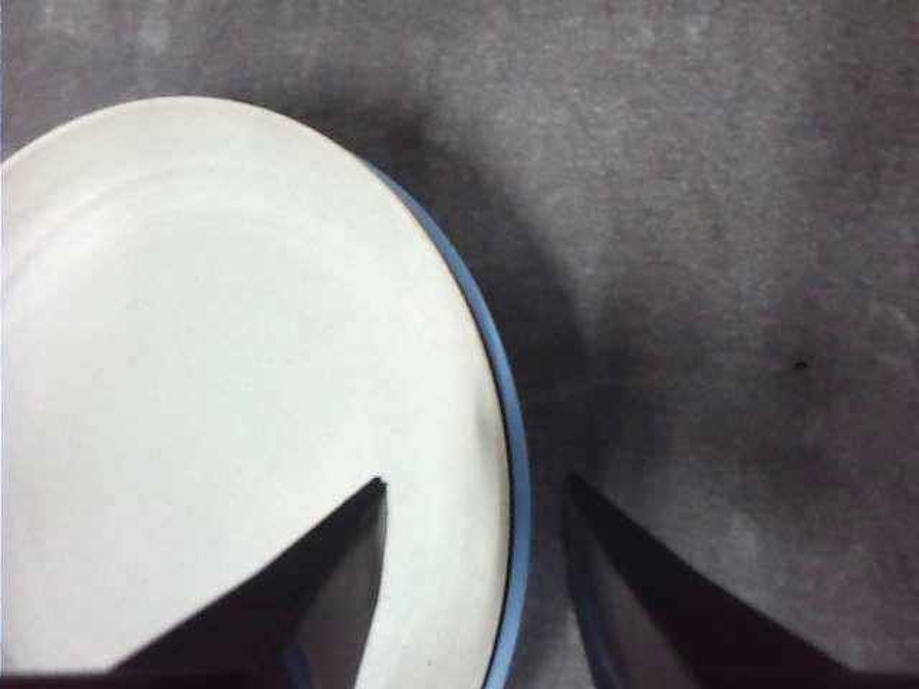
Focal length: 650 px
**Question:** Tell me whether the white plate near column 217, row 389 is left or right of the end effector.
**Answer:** From what I can see, left.

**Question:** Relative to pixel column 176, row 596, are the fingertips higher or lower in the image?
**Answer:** In the image, the fingertips appear higher than pixel column 176, row 596.

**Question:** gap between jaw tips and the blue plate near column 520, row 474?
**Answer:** About 1.2cm.

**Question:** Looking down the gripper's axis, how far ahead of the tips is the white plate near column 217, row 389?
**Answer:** Roughly 6.2cm.

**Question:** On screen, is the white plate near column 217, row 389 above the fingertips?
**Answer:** Yes.

